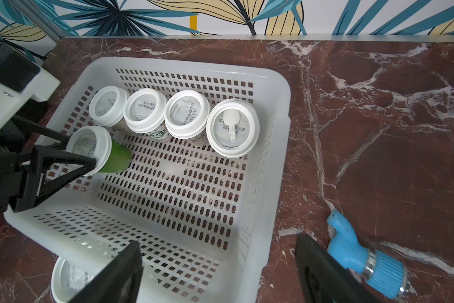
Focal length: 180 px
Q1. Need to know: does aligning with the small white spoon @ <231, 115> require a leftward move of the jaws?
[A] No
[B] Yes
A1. [A] No

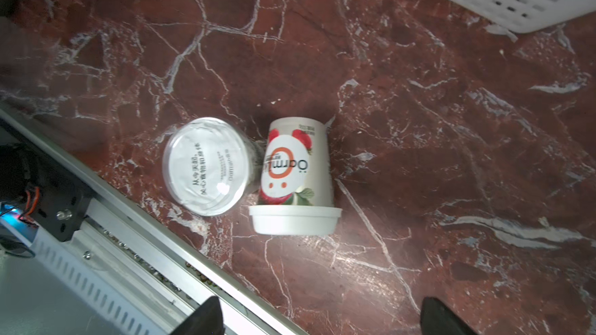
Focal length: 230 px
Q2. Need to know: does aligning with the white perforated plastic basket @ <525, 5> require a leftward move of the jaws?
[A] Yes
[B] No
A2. [B] No

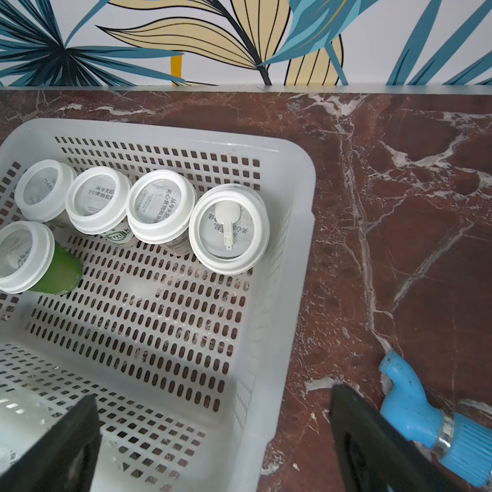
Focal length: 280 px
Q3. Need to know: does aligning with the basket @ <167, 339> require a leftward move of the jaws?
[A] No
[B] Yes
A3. [B] Yes

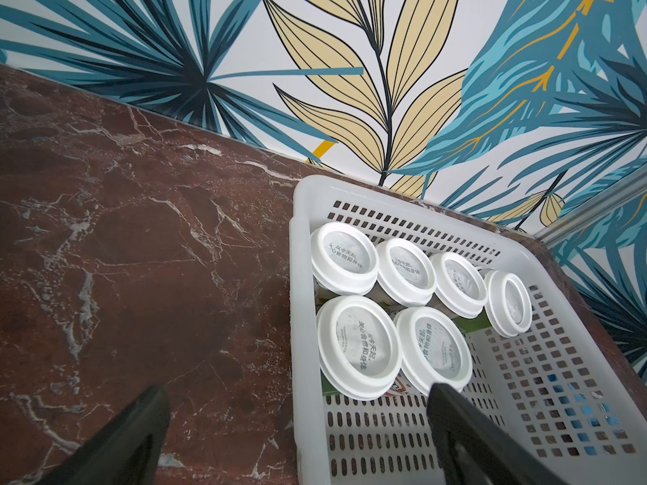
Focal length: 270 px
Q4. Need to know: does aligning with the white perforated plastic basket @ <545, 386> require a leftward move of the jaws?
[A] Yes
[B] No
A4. [B] No

